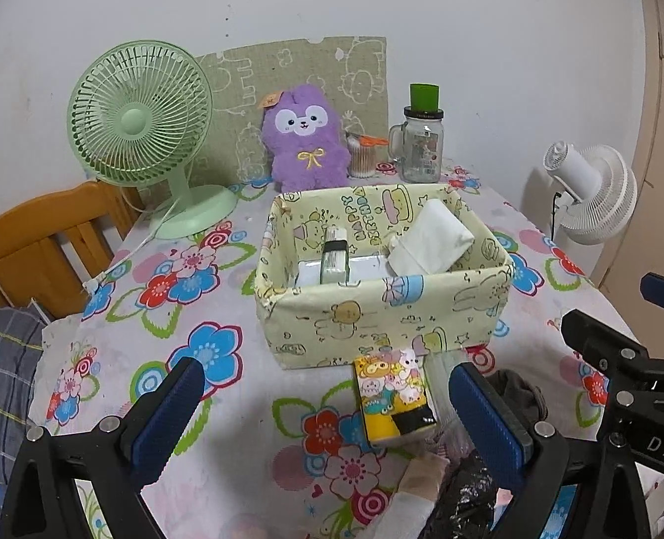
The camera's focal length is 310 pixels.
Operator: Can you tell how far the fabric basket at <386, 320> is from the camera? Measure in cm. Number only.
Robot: 21.3
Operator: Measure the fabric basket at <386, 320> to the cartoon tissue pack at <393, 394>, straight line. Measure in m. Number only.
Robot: 0.057
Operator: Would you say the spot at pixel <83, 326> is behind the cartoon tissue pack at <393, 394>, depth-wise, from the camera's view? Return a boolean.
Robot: true
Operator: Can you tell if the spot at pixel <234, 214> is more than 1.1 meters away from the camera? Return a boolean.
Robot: false
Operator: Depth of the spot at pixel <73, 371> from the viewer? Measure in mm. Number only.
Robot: 248
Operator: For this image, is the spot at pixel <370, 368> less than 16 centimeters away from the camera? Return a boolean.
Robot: false
